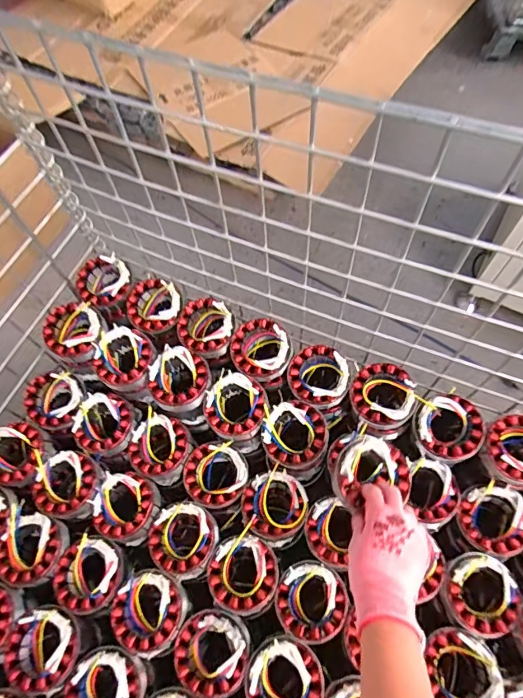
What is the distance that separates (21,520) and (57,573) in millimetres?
87

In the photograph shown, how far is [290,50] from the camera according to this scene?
126.9 centimetres

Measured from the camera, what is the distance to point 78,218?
648 millimetres

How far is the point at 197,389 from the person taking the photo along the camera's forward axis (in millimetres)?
616

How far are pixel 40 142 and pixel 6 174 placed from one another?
0.187ft

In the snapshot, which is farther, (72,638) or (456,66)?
(456,66)

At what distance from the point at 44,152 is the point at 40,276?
165 mm

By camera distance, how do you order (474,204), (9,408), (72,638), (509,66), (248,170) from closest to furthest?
1. (72,638)
2. (9,408)
3. (248,170)
4. (474,204)
5. (509,66)

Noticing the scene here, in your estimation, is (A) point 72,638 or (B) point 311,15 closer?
(A) point 72,638

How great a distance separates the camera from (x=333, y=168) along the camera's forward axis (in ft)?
3.691

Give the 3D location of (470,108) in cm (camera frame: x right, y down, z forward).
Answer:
(74.9, -86.1, 161.0)

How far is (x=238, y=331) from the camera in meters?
0.650

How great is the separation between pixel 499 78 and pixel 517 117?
0.492 ft

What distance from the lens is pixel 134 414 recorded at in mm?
657

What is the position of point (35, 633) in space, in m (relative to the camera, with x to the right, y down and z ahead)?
(-0.277, 0.349, 0.552)

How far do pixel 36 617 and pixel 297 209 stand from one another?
3.754 ft

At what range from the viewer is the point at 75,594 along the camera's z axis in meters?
0.570

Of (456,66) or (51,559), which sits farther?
(456,66)

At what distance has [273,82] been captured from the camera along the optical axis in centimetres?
120.7

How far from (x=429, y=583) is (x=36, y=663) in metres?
0.486

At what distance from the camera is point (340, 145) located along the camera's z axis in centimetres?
113.9

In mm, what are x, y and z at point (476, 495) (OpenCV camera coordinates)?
(280, 191, 587)

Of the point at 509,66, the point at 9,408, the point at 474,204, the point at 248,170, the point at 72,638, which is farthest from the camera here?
the point at 509,66
